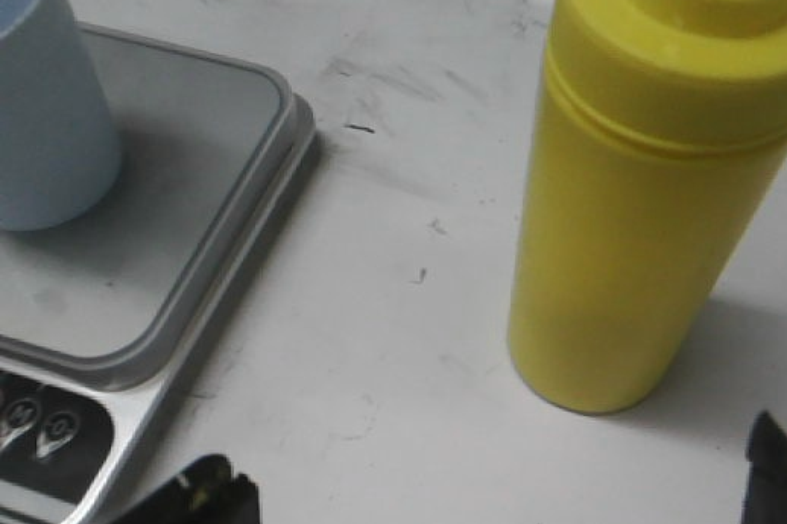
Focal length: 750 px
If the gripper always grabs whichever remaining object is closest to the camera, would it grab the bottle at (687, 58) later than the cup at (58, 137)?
no
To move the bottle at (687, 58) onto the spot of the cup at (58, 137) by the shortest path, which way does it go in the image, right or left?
left
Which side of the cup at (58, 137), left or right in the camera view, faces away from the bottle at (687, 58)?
left
